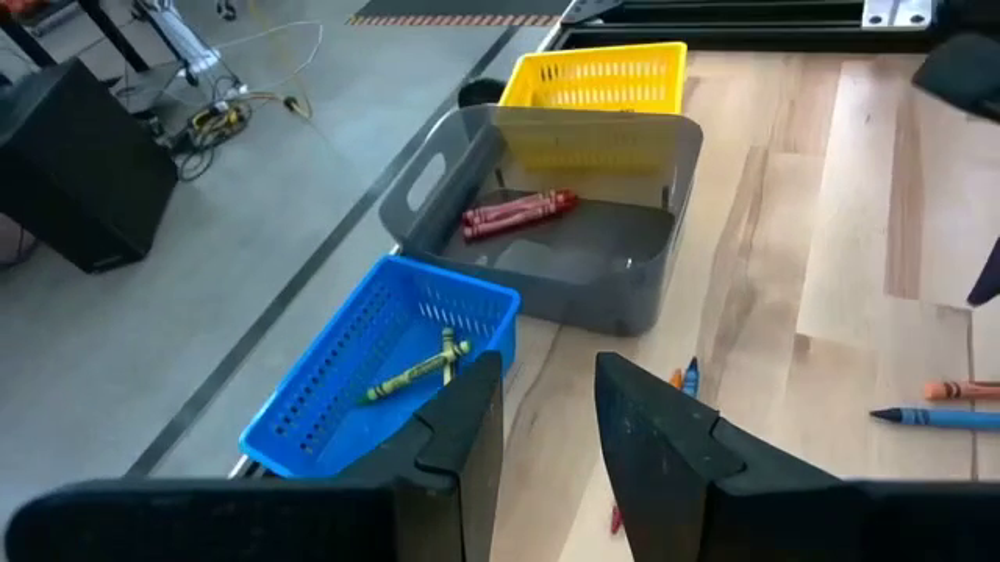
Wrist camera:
For the longest reach from an image edge to the blue bin @ (314, 431), should the arm enter from the right or left edge?
right
If the gripper swept sideways toward the blue crayon @ (911, 416), which of its sides, right or left, would the gripper reach last, as seen from the camera?
right
